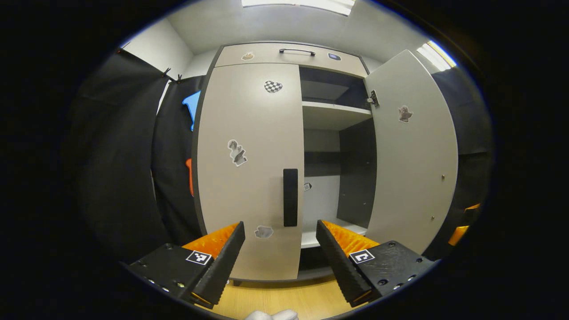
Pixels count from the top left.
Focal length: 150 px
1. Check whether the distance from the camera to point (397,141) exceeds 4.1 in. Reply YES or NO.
YES
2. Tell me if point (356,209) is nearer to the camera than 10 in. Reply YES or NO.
NO
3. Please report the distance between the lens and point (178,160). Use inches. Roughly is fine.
26
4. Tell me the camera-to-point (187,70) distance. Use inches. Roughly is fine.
27
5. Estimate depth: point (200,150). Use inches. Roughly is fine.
11
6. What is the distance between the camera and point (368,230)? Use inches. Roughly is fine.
13
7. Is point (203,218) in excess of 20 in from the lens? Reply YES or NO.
NO
